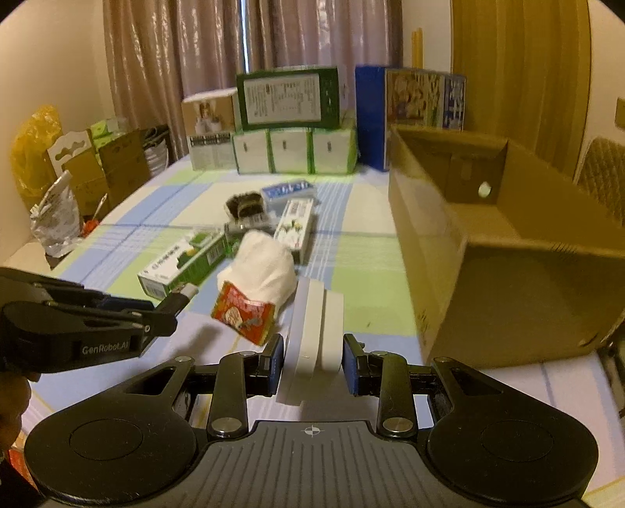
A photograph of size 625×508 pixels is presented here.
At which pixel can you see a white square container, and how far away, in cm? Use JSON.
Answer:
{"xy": [312, 332], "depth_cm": 12.8}

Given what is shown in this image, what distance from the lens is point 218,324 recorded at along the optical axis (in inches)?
11.21

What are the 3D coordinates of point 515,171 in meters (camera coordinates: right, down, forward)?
(0.332, -0.162, 0.371)

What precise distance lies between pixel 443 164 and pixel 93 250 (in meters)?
0.627

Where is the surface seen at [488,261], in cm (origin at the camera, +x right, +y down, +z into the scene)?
(10.5, -0.6, 15.2)

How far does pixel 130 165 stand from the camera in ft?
3.884

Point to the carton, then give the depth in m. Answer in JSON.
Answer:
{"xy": [504, 250], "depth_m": 0.145}

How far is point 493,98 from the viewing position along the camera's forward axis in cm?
58.3

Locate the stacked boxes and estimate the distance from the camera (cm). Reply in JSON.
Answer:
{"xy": [289, 125], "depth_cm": 53.4}

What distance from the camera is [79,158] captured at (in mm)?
936

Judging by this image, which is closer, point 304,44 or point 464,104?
point 464,104

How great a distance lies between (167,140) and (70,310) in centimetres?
176.1

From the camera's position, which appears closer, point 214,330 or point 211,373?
point 211,373

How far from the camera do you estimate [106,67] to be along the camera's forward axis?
1255 mm

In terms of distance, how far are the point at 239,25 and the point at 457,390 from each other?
1.748m

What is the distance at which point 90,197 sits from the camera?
1021 mm

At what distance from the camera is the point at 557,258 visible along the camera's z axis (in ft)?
0.461

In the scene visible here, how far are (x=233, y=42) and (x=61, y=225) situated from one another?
1259mm

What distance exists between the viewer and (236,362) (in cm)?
8.9
